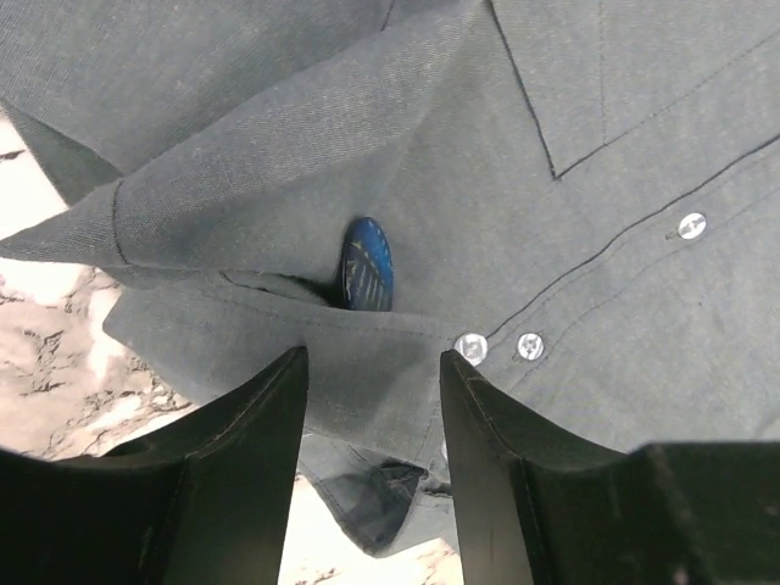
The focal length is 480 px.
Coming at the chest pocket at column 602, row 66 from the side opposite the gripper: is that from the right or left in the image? right
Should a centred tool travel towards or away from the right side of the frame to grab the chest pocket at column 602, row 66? towards
